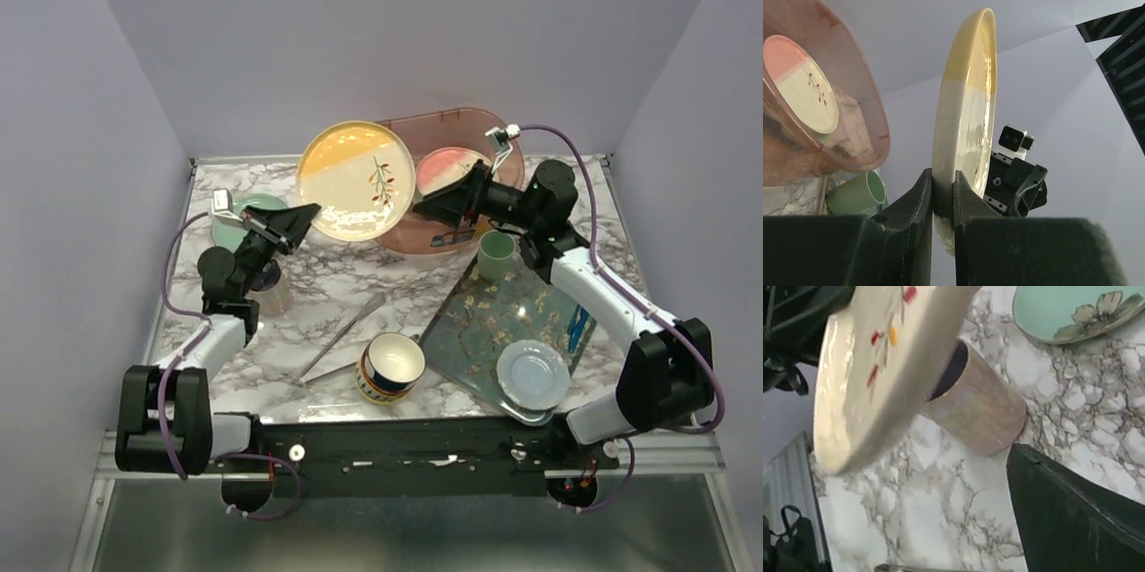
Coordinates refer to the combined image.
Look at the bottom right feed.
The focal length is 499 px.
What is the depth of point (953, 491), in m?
0.568
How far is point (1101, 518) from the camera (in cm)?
8.7
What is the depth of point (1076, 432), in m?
0.500
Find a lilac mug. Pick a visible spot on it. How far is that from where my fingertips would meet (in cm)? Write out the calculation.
Where the fingertips would meet: pixel (864, 456), depth ≈ 14.9 cm
Lilac mug: pixel (977, 408), depth ≈ 50.2 cm
Ahead = object depth - fingertip depth = 50.2 - 14.9 = 35.3 cm
Right of the fingertips ≈ 9.9 cm
Down from the fingertips ≈ -0.3 cm
Total distance = √(ahead² + right² + down²) = √(35.3² + 9.9² + (-0.3)²) = 36.7 cm
